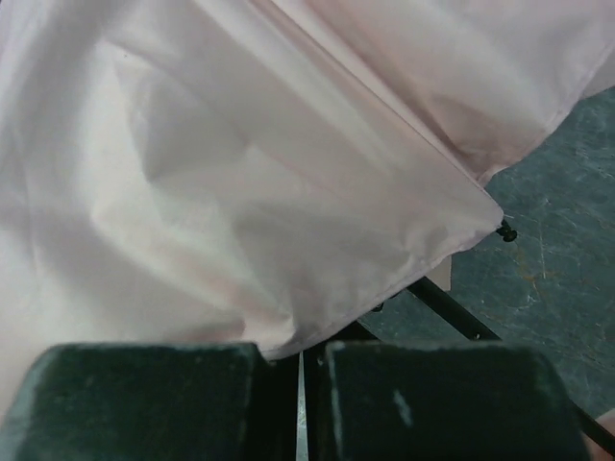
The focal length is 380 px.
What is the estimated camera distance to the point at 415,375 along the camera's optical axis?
0.032 meters

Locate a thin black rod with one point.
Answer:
[452,307]

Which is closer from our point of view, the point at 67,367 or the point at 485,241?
the point at 67,367

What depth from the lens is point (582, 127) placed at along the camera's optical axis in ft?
1.265

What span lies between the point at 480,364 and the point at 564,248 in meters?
0.378

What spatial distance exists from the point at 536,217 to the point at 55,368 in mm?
410

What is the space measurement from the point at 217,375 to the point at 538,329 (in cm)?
35.9

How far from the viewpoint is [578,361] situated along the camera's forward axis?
0.982 ft

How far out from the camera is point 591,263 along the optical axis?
0.328 m

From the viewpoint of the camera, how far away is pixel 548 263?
1.111 feet

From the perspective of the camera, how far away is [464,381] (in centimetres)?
3.2

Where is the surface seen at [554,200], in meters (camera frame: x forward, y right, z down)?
(0.362, 0.241, -0.031)

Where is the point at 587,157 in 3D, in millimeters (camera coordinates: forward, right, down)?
(370, 280, -73)

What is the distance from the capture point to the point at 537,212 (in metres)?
0.362

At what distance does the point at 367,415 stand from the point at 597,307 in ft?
1.221

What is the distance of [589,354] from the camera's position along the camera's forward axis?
29.9 cm

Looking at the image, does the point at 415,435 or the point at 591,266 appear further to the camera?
the point at 591,266

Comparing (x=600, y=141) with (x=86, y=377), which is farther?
(x=600, y=141)
